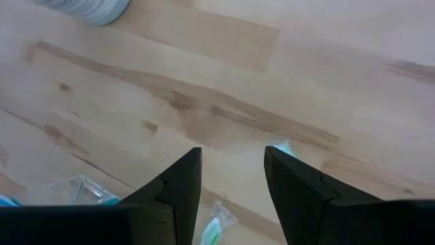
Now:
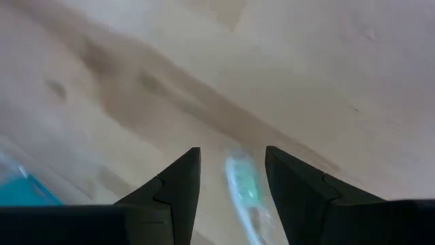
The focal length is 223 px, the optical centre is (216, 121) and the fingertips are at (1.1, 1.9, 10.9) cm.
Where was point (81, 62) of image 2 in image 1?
[170, 106]
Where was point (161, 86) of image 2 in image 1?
[225, 111]
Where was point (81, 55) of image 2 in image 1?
[170, 101]
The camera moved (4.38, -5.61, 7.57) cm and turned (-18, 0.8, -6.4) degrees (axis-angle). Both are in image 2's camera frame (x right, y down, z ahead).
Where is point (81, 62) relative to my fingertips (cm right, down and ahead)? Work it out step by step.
In image 1: (170, 106)
Lens distortion: small
With the camera's turn undone = (170, 106) rotated by (18, -0.8, 6.4) degrees = (169, 26)
Disparity in x = 169 - 81 = 88 px
Pixels from centre = 169 - 216 = -47 px
Depth = (focal length * move right - pixels from centre * move ahead) / disparity = (223 * 4.38 - (-47) * 7.57) / 88 = (976.74 - (-355.79)) / 88 = 1332.53 / 88 = 15.1 cm
Right of the camera ≈ -9.3 cm
Down from the camera ≈ -4.0 cm
Offset = (right, down, depth) - fingertips = (-9.3, -4.0, 15.1) - (1.1, 1.9, 10.9) = (-10.4, -5.9, 4.2) cm
If I closed now, would that point be between the fingertips? no
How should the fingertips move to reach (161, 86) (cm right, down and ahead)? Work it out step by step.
In image 1: (225, 111)
Lens distortion: small
With the camera's turn undone = (225, 111) rotated by (18, -0.8, 6.4) degrees = (228, 39)
Disparity in x = 228 - 161 = 67 px
Pixels from centre = 228 - 216 = 12 px
Depth = (focal length * move right - pixels from centre * move ahead) / disparity = (223 * 4.38 - 12 * 7.57) / 67 = (976.74 - 90.84) / 67 = 885.9 / 67 = 13.2 cm
Right of the camera = (x - centre x) * depth / focal length = (161 - 216) * 13.2 / 223 = -3.3 cm
Down from the camera = (y - centre y) * depth / focal length = (86 - 121) * 13.2 / 223 = -2.1 cm
Offset = (right, down, depth) - fingertips = (-3.3, -2.1, 13.2) - (1.1, 1.9, 10.9) = (-4.4, -4.0, 2.3) cm
If I closed now, would that point be between the fingertips? no
